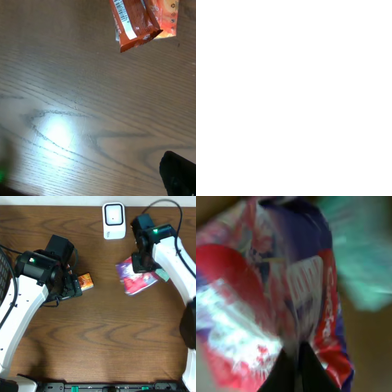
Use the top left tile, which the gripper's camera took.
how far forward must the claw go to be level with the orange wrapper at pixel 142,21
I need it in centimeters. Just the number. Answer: 14.6
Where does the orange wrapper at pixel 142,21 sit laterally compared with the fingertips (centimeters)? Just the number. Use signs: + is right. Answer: 7.7
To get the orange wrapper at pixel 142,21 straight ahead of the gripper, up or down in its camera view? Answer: up
